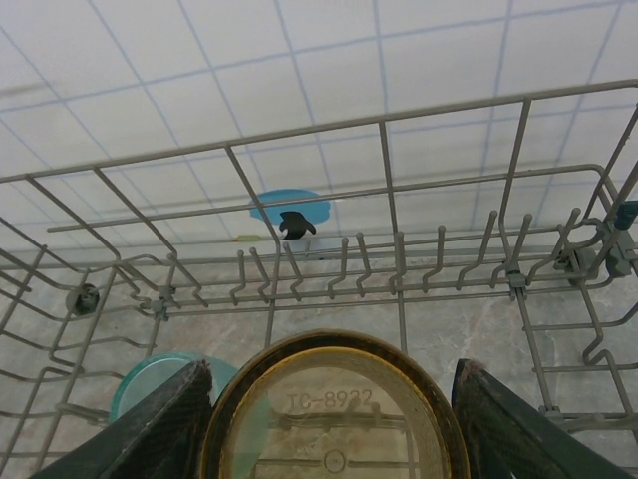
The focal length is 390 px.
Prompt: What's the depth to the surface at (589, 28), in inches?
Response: 9.4 in

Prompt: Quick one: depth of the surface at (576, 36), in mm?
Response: 244 mm

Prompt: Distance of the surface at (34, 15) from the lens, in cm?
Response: 26.9 cm

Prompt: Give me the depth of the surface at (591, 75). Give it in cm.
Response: 26.2 cm

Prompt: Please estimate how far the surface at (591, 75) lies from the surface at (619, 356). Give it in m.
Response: 0.202 m

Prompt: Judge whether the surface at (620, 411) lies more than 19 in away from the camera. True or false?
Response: False

